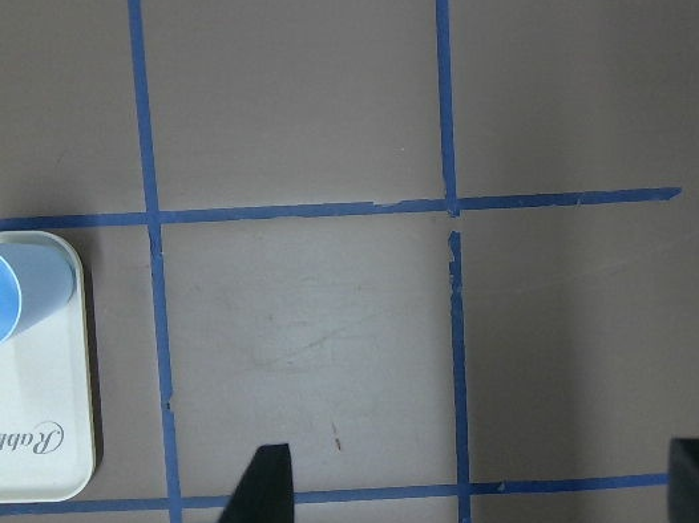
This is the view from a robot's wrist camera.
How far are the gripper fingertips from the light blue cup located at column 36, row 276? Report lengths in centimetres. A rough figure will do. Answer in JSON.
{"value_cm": 40}

